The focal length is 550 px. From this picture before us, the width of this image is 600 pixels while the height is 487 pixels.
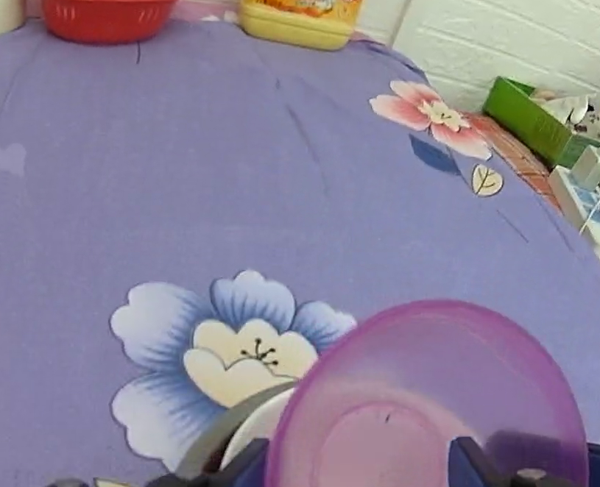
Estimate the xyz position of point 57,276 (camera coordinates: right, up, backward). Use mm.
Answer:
(-126, -13, -264)

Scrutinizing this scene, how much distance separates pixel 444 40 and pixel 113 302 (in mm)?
730

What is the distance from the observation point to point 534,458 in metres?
0.14

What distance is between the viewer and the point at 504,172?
0.50 meters

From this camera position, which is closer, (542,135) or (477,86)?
(542,135)

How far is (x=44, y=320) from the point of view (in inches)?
9.46

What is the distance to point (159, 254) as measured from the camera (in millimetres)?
297

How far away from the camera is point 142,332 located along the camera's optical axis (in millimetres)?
252

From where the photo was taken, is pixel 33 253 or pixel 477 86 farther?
pixel 477 86

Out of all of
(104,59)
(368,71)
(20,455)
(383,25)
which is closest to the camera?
(20,455)

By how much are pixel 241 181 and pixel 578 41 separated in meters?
0.81

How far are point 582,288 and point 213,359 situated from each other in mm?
292

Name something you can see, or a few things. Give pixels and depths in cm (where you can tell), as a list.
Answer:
- purple flowered tablecloth [70,182]: 32.6 cm
- white bowl [250,429]
- purple bowl [423,388]: 15.1 cm

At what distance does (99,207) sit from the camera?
0.31 metres

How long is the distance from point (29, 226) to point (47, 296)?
5.7cm

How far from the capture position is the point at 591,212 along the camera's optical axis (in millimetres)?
618

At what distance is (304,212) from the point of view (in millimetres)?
364

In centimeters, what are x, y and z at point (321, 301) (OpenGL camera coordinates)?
(1.2, -3.2, -29.8)
